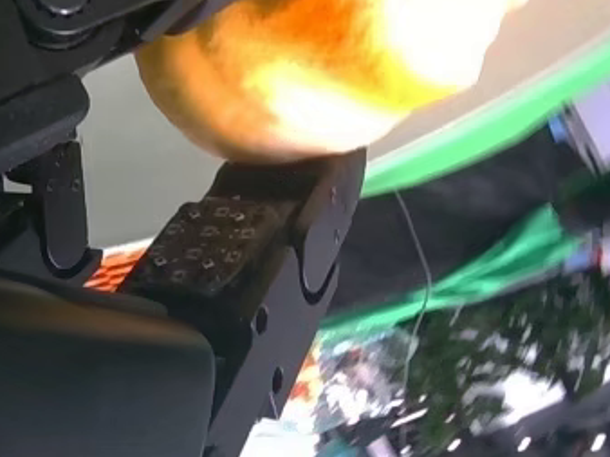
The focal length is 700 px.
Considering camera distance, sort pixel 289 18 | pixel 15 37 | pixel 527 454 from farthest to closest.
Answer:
pixel 527 454
pixel 289 18
pixel 15 37

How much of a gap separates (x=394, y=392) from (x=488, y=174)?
13.82 inches

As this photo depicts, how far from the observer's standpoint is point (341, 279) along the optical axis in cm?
97.5

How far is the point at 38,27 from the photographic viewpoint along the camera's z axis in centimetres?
7.3

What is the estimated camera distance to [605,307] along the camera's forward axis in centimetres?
510.3

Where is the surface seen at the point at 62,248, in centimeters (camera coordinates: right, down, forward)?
(-4.4, 0.4, 12.4)

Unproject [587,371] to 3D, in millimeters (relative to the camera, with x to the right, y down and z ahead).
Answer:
(1884, 945, 5080)

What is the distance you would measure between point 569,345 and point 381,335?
4.36 metres

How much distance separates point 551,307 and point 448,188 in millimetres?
4231

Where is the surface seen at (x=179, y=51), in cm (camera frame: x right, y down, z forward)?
(-2.0, -2.9, 11.0)

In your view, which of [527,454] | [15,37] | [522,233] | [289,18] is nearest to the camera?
[15,37]

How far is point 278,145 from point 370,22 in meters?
0.03

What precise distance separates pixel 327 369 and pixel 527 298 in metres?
4.22

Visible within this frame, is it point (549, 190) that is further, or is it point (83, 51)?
point (549, 190)

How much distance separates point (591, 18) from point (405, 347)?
0.94 m

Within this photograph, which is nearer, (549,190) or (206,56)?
(206,56)

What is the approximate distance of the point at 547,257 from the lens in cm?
111.1

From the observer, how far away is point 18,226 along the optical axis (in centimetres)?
11.6

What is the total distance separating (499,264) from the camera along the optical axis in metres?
1.07

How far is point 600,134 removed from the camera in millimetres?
2645

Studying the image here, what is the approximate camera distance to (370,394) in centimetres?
102.6

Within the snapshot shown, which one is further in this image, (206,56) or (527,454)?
(527,454)

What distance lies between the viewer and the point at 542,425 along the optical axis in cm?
552.4
